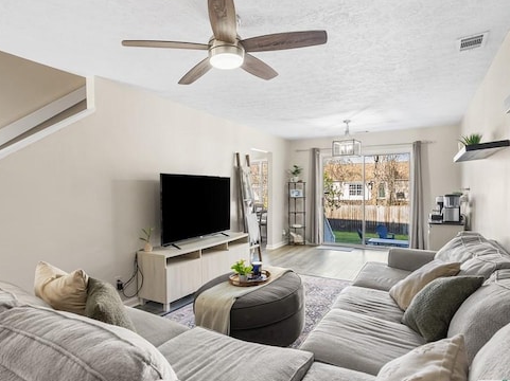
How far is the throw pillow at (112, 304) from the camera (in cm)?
148.6
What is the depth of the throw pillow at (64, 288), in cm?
153.5
